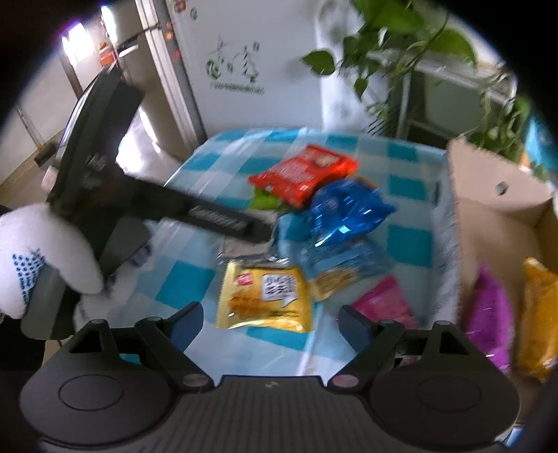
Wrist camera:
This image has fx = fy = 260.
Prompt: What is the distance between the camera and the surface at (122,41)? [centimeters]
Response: 66.1

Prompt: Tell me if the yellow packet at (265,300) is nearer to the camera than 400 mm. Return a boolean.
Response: True

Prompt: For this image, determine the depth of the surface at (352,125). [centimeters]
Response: 49.4

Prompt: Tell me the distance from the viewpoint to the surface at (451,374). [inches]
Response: 1.9

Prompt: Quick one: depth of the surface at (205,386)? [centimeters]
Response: 5.3

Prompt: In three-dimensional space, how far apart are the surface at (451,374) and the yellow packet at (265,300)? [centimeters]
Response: 18.7

